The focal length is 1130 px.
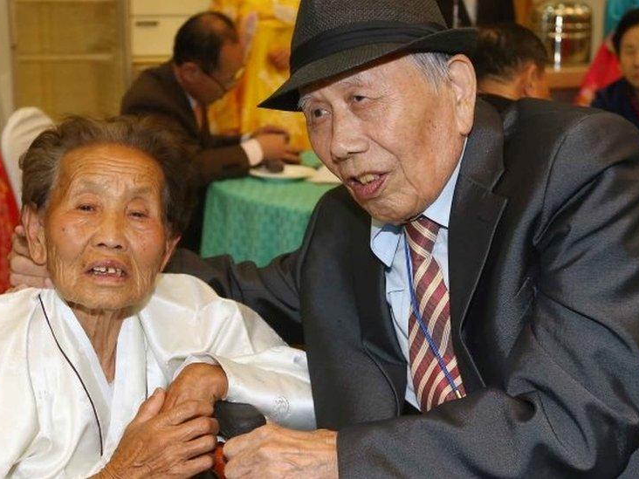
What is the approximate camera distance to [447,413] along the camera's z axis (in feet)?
5.36

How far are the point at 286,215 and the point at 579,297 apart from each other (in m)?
2.19

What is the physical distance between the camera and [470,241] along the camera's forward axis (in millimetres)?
1760

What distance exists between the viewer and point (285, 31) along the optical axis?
16.9 feet

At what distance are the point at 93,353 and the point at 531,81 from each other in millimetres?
2009

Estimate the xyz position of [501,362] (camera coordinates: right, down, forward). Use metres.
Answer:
(0.28, 0.19, 1.73)

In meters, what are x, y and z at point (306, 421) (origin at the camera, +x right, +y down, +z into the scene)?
(-0.02, 0.34, 2.07)

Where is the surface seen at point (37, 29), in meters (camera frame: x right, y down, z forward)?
(-1.67, -1.24, 6.61)

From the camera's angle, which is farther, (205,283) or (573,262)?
(205,283)

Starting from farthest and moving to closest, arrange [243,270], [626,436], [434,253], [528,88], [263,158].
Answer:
[263,158]
[528,88]
[243,270]
[434,253]
[626,436]

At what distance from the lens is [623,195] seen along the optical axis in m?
1.64

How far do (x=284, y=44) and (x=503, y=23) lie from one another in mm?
1641

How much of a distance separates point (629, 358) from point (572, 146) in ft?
1.08

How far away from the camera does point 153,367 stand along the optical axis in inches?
80.7

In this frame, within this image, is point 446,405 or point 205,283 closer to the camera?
point 446,405

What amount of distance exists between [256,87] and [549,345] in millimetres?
3663

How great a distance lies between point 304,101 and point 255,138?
8.35ft

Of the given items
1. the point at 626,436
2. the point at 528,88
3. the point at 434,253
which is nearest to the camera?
the point at 626,436

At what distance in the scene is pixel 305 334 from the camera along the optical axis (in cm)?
209

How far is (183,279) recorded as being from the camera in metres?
2.16

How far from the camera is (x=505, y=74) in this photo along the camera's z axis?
348 centimetres

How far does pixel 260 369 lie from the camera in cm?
204

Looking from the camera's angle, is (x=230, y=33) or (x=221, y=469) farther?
(x=230, y=33)
